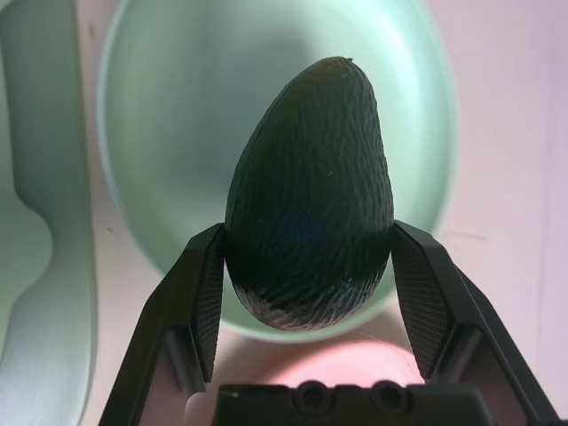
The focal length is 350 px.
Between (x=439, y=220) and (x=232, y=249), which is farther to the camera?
(x=439, y=220)

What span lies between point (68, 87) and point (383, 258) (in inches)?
4.96

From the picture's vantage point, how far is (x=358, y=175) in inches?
3.93

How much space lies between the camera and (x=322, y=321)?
4.33 inches

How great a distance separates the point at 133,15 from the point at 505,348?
0.525ft

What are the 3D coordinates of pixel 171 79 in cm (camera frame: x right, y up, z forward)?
(-4.4, 5.5, 14.2)

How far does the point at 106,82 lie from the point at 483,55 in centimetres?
23.9

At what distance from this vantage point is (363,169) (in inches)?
3.98

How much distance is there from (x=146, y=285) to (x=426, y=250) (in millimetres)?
112

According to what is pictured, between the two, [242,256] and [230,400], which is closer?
[230,400]

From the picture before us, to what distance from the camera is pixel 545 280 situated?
12.32 inches

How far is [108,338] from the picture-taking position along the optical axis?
143 mm

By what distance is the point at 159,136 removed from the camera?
14.3 cm

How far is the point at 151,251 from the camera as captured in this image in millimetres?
148

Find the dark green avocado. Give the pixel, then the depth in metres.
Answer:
(311, 195), 0.096 metres

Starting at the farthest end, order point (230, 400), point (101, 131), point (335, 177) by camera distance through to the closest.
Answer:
point (101, 131)
point (335, 177)
point (230, 400)

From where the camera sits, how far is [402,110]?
7.73 inches

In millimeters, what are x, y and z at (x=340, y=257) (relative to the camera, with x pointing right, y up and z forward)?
(17, -13, 99)
